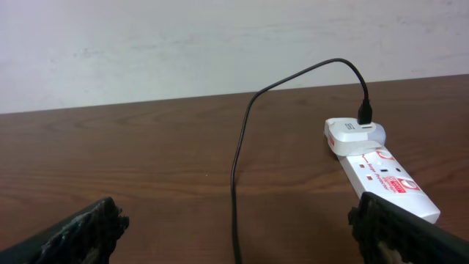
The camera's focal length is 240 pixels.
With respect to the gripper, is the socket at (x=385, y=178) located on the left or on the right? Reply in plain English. Right, as far as I can tell.
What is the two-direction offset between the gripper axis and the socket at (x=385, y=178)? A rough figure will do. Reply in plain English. It's 183 mm to the right and 99 mm down.
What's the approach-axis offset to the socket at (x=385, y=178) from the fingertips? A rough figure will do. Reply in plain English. 164 mm from the fingertips.
